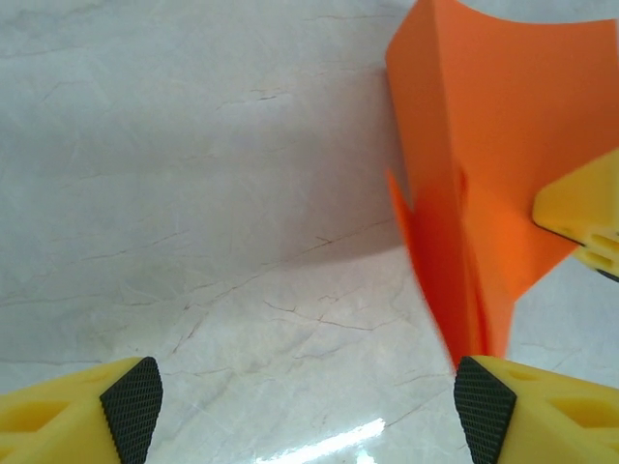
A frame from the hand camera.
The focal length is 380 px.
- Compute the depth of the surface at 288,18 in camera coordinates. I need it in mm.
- 205 mm
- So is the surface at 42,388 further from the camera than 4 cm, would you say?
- yes
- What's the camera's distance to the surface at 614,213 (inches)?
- 5.1 in
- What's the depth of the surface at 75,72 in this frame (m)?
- 0.163 m
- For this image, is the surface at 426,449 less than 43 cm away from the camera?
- yes
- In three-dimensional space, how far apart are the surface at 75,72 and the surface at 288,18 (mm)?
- 110 mm
